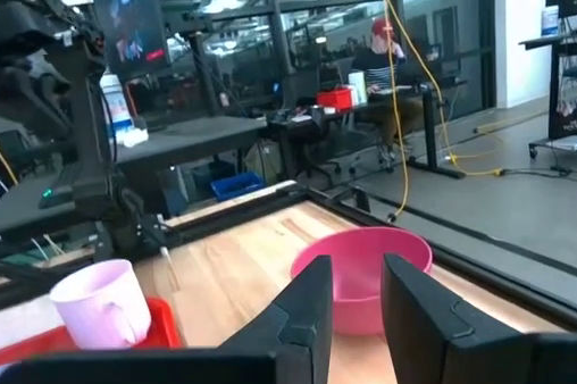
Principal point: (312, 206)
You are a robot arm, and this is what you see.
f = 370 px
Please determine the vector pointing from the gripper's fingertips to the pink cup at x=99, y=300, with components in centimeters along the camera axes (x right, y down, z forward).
(-24.8, 8.3, 28.3)
